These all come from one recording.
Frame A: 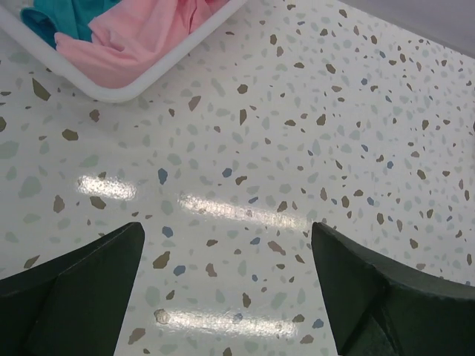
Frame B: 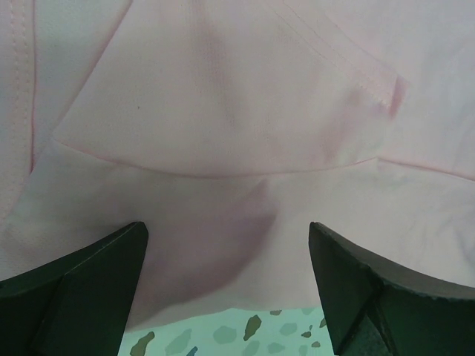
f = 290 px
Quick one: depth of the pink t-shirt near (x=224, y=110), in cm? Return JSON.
{"result_cm": 15.2}

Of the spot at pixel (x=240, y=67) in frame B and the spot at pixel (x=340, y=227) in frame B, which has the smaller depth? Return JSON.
{"result": "spot at pixel (x=240, y=67) in frame B"}

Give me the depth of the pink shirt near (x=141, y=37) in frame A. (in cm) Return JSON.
{"result_cm": 33.3}

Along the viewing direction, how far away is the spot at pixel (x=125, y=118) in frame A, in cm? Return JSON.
{"result_cm": 38.3}

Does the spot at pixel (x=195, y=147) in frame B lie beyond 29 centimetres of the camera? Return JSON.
{"result": false}

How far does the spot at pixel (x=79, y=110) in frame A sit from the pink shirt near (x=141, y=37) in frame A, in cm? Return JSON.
{"result_cm": 12.4}

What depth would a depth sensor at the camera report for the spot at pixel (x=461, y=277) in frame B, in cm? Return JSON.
{"result_cm": 30.0}

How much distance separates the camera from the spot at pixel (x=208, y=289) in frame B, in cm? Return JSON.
{"result_cm": 17.6}

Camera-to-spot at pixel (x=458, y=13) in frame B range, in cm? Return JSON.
{"result_cm": 20.0}

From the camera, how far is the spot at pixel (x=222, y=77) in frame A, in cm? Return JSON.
{"result_cm": 43.7}

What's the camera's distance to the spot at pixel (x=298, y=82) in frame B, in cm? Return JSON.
{"result_cm": 16.5}

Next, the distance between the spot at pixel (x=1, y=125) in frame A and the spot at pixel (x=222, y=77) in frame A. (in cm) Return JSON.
{"result_cm": 28.9}

